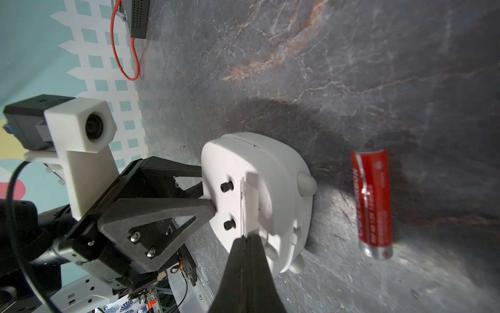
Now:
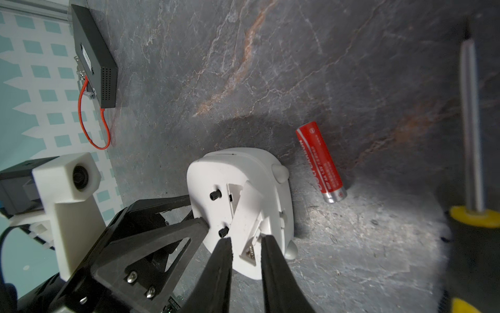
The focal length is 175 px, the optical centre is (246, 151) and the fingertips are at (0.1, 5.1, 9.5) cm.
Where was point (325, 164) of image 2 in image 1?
[380, 213]
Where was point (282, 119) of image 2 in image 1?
[336, 126]
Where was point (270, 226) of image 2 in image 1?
[280, 239]
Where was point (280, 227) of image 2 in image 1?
[291, 242]
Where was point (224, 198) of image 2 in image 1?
[235, 192]
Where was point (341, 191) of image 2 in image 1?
[387, 249]
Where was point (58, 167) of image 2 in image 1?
[70, 115]
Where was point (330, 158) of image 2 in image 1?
[389, 207]
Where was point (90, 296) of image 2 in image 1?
[97, 241]
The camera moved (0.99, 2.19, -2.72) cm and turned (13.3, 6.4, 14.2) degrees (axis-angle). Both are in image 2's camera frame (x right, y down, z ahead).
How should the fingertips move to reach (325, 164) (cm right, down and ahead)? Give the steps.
Same point in image 1: (380, 213)
Lens distortion: small
Without the rotation = (380, 213) rotated by (-13.3, -6.4, -14.2) degrees = (377, 221)
Parallax in y = 221 − 164 = 57 px
Pixels from centre = 221 − 151 = 70 px
Depth = (focal length × move down − pixels from centre × move ahead) ÷ parallax = (175 × 2.19 − 70 × (-2.72)) ÷ 57 = (383.25 − (-190.4)) ÷ 57 = 573.65 ÷ 57 = 10.1 cm
Right of the camera = (x − centre x) × depth ÷ focal length = (325 − 246) × 10.1 ÷ 175 = 4.6 cm
Down from the camera = (y − centre y) × depth ÷ focal length = (164 − 151) × 10.1 ÷ 175 = 0.8 cm
From the fingertips = (right, down, depth) − fingertips = (4.6, 0.8, 10.1) − (0.1, 5.1, 9.5) = (4.5, -4.3, 0.6) cm
Would the fingertips close on that exact spot? no
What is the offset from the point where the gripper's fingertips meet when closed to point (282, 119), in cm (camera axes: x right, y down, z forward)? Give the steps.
Same point in image 1: (336, 126)
Lens distortion: small
Without the rotation = (336, 126) rotated by (-13.3, -6.4, -14.2) degrees = (308, 149)
Parallax in y = 149 − 119 = 30 px
Pixels from centre = 149 − 151 = -2 px
Depth = (focal length × move down − pixels from centre × move ahead) ÷ parallax = (175 × 2.19 − (-2) × (-2.72)) ÷ 30 = (383.25 − 5.44) ÷ 30 = 377.81 ÷ 30 = 12.6 cm
Right of the camera ≈ 2.6 cm
Down from the camera ≈ -2.1 cm
From the fingertips = (right, down, depth) − fingertips = (2.6, -2.1, 12.6) − (0.1, 5.1, 9.5) = (2.5, -7.2, 3.1) cm
Would the fingertips close on that exact spot? no
